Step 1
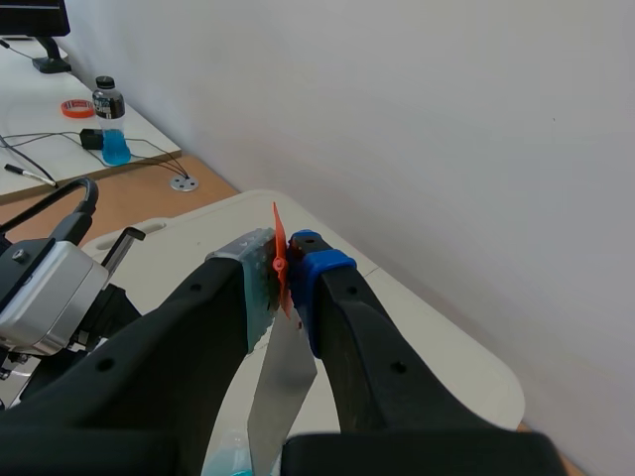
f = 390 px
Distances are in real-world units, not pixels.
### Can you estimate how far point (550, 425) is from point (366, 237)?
18.9 inches

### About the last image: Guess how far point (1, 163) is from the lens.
37.0 inches

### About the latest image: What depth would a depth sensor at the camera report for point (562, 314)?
23.3 inches

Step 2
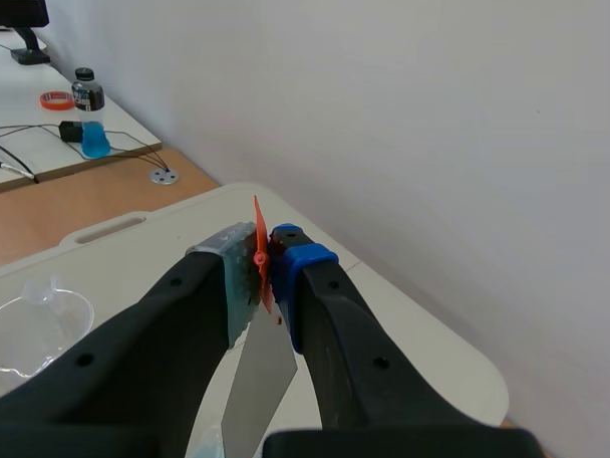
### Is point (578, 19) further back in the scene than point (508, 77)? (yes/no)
no

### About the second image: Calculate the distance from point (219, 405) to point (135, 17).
40.7 inches

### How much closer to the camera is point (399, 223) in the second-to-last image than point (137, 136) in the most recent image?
15.6 inches

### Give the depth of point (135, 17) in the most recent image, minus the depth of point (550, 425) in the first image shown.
13.8 inches

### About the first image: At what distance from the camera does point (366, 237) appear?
32.1 inches

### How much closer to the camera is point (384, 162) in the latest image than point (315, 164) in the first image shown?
5.6 inches

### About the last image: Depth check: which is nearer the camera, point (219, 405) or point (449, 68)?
point (219, 405)

